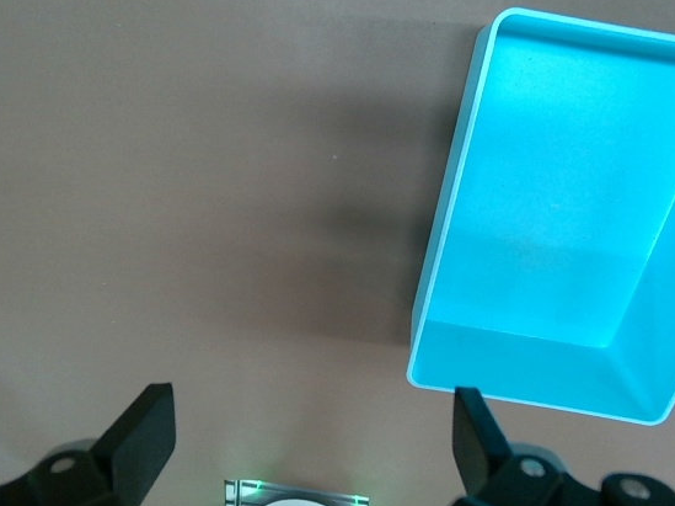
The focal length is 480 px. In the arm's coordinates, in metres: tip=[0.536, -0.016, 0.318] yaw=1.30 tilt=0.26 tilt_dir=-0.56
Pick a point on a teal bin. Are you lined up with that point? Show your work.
Teal bin: at (580, 276)
Going straight down, the gripper lands at: (359, 170)
Gap right in the picture: about 0.227 m
Gap up in the picture: about -0.109 m
Picture right, in the arm's axes = (cos(yaw), sin(yaw)) = (cos(1.30), sin(1.30)) = (0.267, 0.964)
Picture up, in the arm's axes = (-sin(yaw), cos(yaw)) = (-0.964, 0.267)
Move = gap right * picture right + gap up * picture up = 0.227 * (0.267, 0.964) + (-0.109) * (-0.964, 0.267) = (0.166, 0.190) m
Target = tip + move = (0.536, -0.016) + (0.166, 0.190) = (0.702, 0.174) m
Length of the move = sqrt(0.166^2 + 0.190^2) = 0.252 m
Lined up (within 0.02 m)? 0.252 >= 0.02, so no
